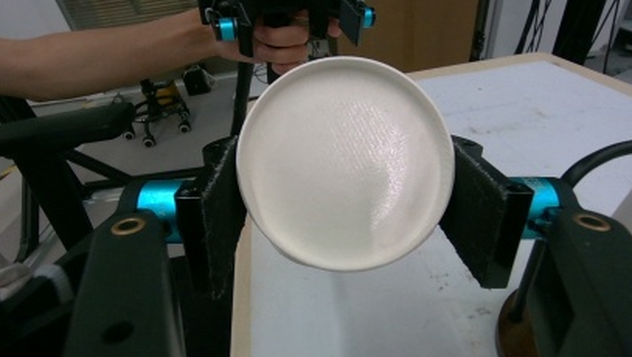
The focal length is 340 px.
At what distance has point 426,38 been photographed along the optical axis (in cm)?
206.2

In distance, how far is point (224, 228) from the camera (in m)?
0.08

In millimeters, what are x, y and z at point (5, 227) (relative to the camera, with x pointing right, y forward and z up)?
(-1287, 1372, -202)

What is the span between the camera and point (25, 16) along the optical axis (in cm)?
218.8

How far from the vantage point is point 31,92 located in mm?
406

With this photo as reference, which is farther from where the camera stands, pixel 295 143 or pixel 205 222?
pixel 295 143

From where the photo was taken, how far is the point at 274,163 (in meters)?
0.09

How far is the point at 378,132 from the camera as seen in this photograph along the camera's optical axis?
0.09 metres

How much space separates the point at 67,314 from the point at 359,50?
2215 millimetres

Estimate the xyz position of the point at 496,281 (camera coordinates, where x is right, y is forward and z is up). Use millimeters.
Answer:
(42, 79, -24)

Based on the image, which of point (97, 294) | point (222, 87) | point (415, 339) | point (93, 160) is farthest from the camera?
point (222, 87)

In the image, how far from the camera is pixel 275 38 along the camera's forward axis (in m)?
0.31

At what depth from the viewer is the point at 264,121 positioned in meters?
0.09

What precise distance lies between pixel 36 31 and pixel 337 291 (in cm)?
296.1

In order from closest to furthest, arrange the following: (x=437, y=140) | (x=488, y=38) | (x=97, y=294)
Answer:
1. (x=97, y=294)
2. (x=437, y=140)
3. (x=488, y=38)

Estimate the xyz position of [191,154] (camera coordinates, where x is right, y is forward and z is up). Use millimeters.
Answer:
(-648, 1751, 126)

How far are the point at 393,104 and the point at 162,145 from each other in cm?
200.6

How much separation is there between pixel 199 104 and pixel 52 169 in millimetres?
1982

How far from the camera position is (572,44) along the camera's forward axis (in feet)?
4.08

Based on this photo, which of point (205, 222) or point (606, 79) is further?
point (606, 79)

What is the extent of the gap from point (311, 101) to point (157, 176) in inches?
66.28

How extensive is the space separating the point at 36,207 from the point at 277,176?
1.66 m
